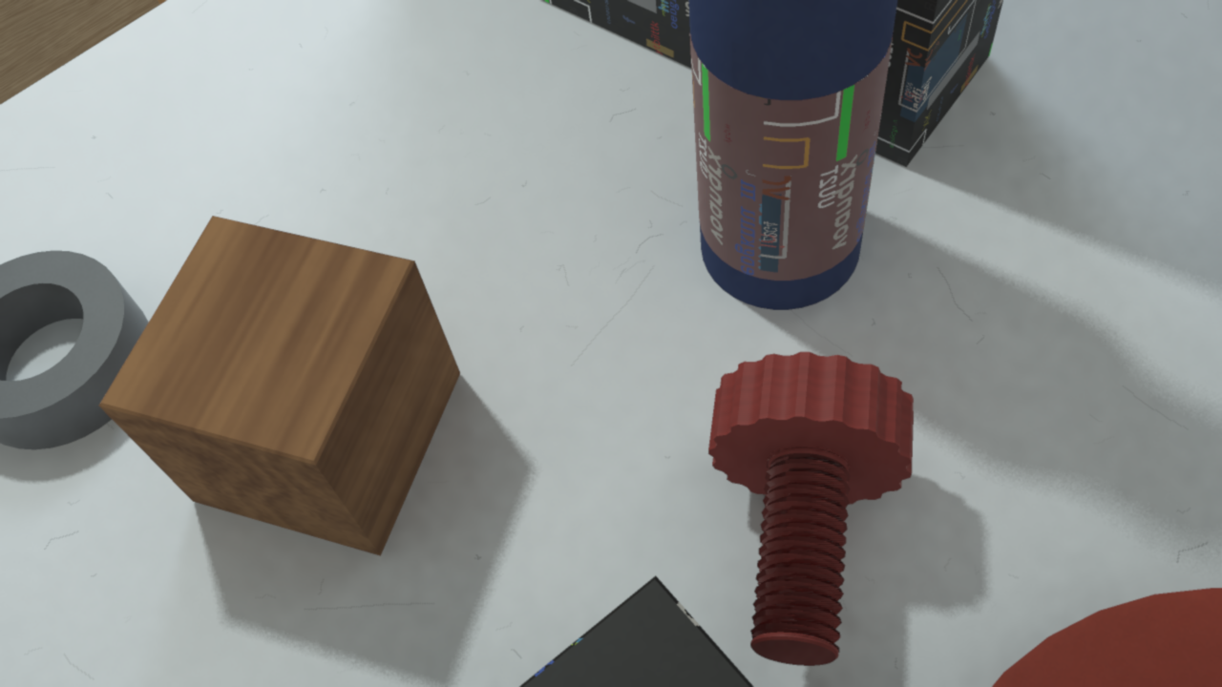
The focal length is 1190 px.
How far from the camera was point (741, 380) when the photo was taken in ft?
0.910

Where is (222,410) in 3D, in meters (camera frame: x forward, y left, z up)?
(0.268, 0.087, -0.015)

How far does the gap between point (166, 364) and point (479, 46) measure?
0.172m

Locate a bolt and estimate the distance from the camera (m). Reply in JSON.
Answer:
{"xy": [808, 469], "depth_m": 0.272}

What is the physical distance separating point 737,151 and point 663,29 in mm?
110

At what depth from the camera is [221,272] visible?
0.288m

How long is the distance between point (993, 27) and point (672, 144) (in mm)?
103

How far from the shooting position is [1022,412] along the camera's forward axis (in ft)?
1.020

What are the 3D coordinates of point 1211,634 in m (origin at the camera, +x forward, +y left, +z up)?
(0.262, -0.132, -0.064)

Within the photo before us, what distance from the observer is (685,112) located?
1.230ft

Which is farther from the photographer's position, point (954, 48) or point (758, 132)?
point (954, 48)

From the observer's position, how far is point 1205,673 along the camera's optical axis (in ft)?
0.857

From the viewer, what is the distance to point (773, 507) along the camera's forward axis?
0.274 m

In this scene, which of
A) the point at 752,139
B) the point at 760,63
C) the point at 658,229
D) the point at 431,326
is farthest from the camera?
the point at 658,229

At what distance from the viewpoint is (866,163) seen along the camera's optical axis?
0.294 m

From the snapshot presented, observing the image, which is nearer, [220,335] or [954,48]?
[220,335]

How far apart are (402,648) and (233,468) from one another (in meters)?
0.061

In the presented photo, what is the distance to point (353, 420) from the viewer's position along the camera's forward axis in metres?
0.273
